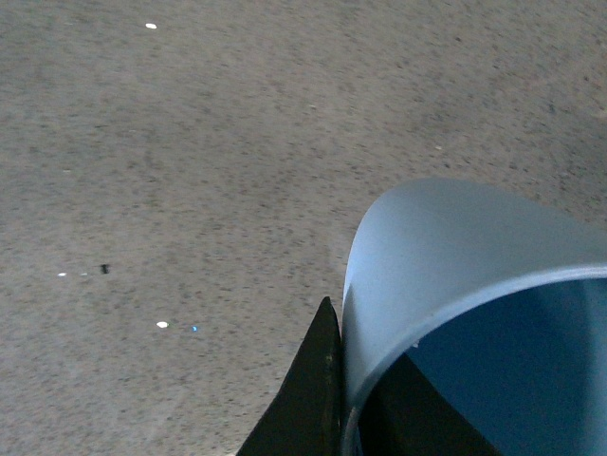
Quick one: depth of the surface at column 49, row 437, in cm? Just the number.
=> 28.2
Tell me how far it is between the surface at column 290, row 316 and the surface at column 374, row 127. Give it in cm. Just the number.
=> 14.6
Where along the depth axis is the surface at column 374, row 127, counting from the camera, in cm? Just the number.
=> 26.6
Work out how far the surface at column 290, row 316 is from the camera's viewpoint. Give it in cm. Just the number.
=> 27.1
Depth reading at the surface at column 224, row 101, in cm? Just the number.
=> 27.2
